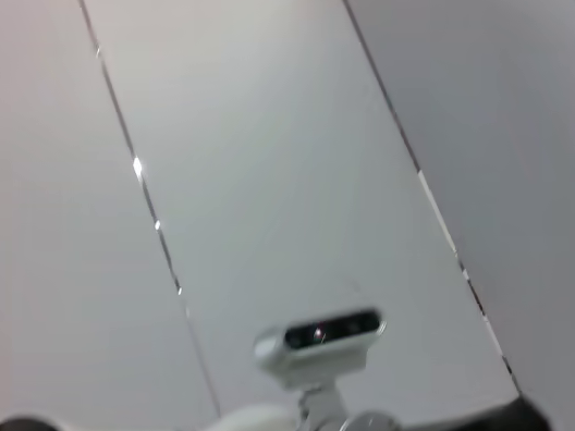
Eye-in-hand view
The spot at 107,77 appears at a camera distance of 39.9 in.
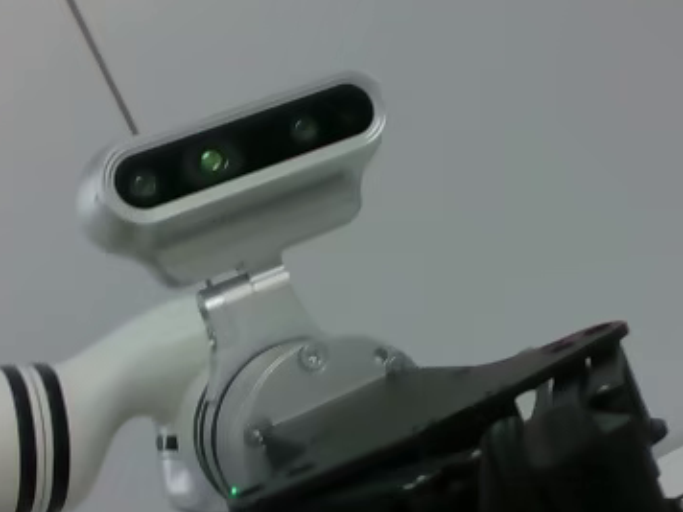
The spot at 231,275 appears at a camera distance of 14.2 in.
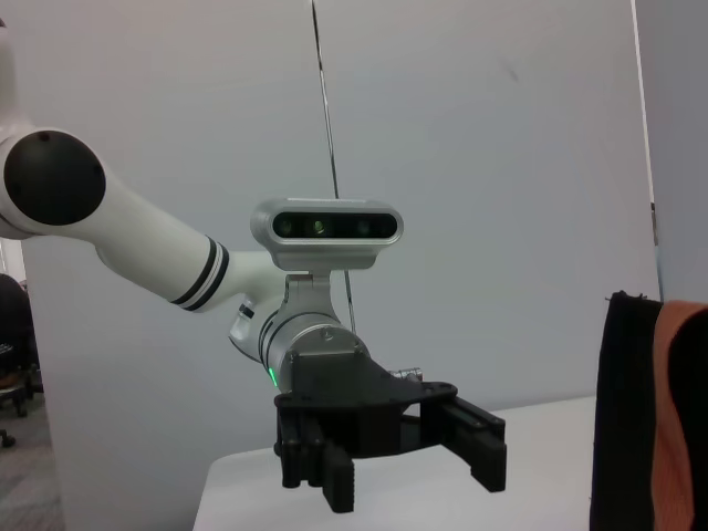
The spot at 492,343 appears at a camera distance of 34.8 in.
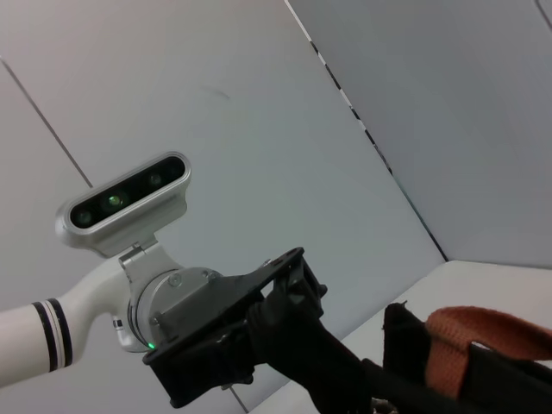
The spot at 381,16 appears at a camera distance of 26.5 in.
